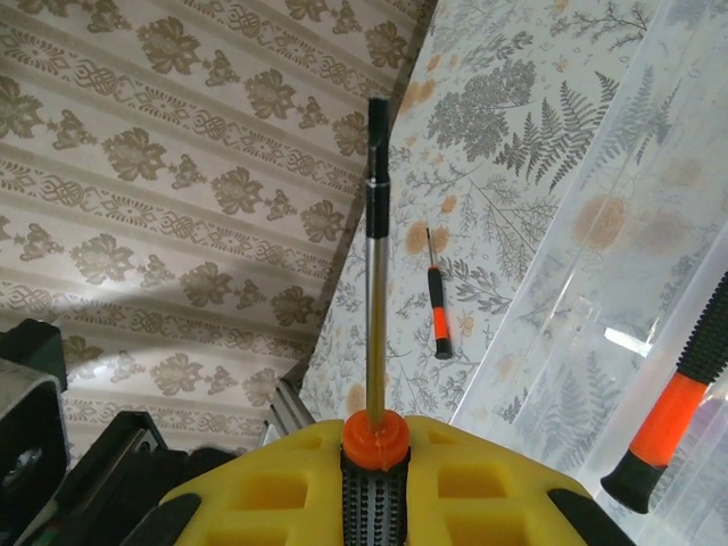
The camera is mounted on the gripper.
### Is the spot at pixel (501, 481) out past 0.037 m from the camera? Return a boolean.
true

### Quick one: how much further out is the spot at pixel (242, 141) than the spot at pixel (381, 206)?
It's 0.544 m deeper.

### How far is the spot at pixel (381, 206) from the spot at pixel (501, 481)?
About 0.045 m apart.

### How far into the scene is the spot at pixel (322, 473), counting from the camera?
Depth: 0.068 m.

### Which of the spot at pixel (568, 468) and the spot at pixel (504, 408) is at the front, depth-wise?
Looks like the spot at pixel (568, 468).

